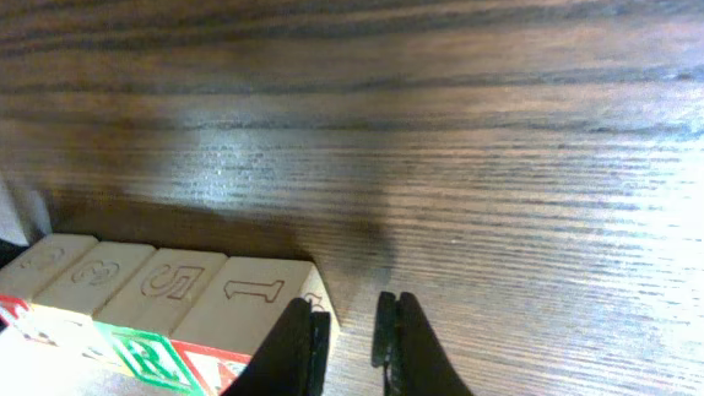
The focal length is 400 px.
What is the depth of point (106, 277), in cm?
12.6
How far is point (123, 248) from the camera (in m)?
0.138
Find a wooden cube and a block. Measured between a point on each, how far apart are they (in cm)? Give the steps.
Wooden cube: at (19, 281), depth ≈ 13.5 cm
Block: at (218, 336), depth ≈ 9.9 cm
Gap in the image plane ≈ 7.8 cm
Depth gap = 13.5 − 9.9 = 3.6 cm
Straight-line distance = √(gap in the image plane² + depth gap²) = √(7.8² + 3.6²) = 8.6 cm
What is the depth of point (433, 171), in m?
0.084
